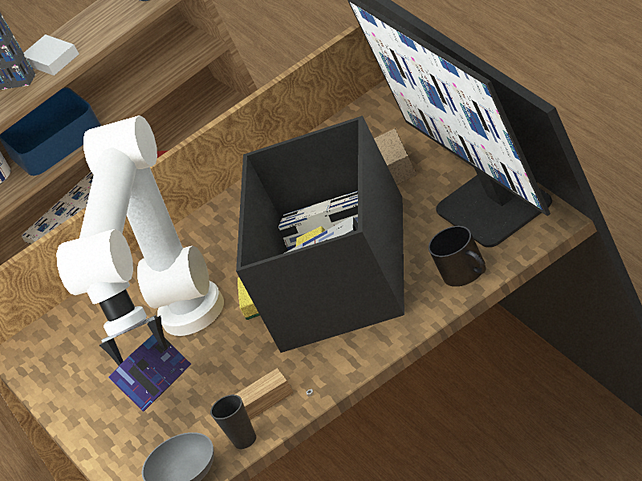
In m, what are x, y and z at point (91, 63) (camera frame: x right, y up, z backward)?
(-0.508, 0.392, -6.112)

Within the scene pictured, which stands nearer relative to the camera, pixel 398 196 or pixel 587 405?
pixel 398 196

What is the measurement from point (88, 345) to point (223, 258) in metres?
0.33

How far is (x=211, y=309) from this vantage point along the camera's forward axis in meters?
5.55

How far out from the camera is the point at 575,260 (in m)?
5.60

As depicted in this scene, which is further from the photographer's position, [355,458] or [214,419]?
[355,458]

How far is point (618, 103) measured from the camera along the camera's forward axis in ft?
22.24

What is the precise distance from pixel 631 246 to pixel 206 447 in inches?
58.65

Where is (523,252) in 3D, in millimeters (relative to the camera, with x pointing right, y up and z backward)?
(392, -23, -5343)

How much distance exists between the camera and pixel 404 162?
18.553 feet

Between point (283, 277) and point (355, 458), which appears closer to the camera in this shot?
point (283, 277)

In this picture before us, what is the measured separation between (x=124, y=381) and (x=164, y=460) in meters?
0.17

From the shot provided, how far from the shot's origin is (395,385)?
20.633 feet

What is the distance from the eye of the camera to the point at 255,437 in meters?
5.23

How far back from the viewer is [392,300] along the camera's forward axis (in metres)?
5.32

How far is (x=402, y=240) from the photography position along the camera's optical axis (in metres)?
5.52

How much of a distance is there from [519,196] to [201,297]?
71.2cm
